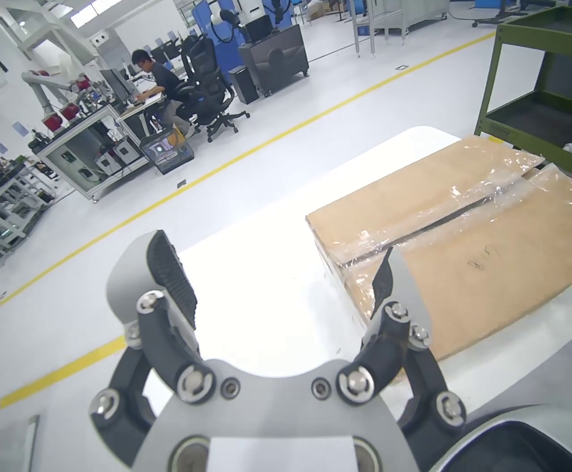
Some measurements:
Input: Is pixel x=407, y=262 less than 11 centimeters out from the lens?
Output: No
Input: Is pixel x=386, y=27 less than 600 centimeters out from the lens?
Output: Yes
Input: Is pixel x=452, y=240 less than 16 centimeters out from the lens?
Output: No
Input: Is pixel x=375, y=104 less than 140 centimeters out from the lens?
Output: No
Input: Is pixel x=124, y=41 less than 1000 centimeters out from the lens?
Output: Yes
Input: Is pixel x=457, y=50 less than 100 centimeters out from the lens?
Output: No
